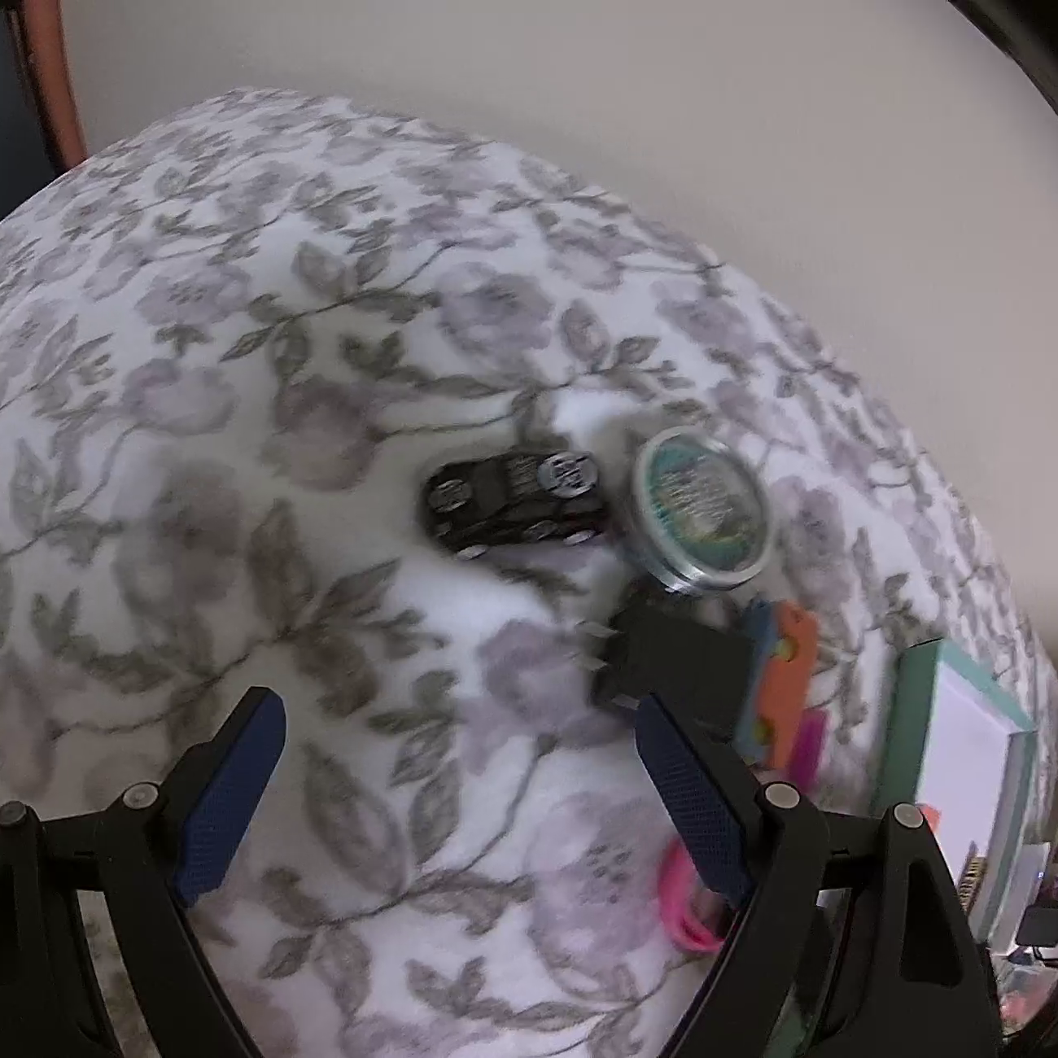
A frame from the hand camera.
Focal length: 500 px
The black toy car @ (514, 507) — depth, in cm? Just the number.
17
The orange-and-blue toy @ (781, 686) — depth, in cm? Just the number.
17
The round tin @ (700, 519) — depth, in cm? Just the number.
18
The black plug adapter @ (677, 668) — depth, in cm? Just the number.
16
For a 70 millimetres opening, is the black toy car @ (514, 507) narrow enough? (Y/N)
Y
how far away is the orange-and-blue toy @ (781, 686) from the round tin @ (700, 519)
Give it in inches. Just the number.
3
